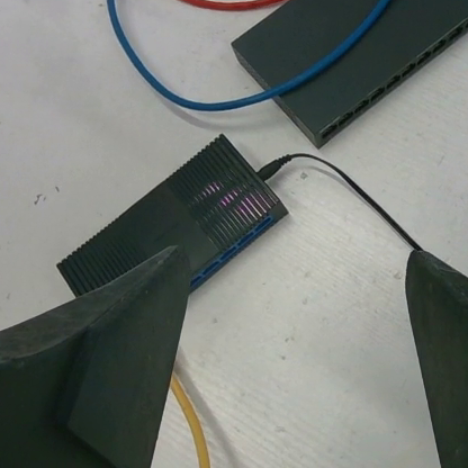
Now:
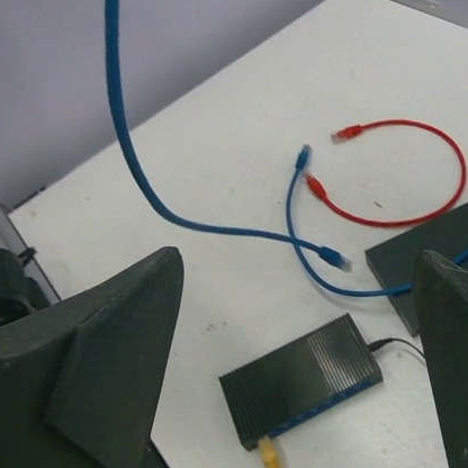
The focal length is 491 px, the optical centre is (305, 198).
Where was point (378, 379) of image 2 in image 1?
[281, 213]
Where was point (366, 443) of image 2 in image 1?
[279, 298]
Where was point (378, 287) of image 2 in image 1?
[259, 90]
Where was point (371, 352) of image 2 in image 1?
[264, 181]
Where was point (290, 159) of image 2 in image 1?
out of view
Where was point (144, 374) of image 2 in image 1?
on the gripper
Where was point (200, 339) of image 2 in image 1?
[28, 217]
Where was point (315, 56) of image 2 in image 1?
out of view
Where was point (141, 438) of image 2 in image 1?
on the gripper
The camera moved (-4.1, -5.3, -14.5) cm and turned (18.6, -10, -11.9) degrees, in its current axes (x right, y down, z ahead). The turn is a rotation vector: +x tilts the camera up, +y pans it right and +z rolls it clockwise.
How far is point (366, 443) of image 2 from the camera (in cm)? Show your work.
Match in image 1: (279, 298)
Lens distortion: small
With the camera's turn undone = (279, 298) rotated by (-18.6, 10, 11.9) degrees = (326, 483)
Shift in x = 326 − 366 = -40 px
Pixels from centre = 326 − 305 = 21 px
Depth = (focal length × move right − pixels from centre × move ahead) / shift = (491 × (-4.1) − 21 × (-14.5)) / (-40) = (-2013.1 − (-304.5)) / (-40) = -1708.6 / (-40) = 42.7 cm
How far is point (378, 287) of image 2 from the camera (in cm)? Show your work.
Match in image 1: (259, 90)
Lens distortion: small
With the camera's turn undone = (259, 90) rotated by (-18.6, 10, 11.9) degrees = (351, 252)
Shift in y = 252 − 287 = -35 px
Pixels from centre = 252 − 198 = 54 px
Depth = (focal length × move down − pixels from centre × move ahead) / shift = (491 × (-5.3) − 54 × (-14.5)) / (-35) = (-2602.3 − (-783)) / (-35) = -1819.3 / (-35) = 52.0 cm
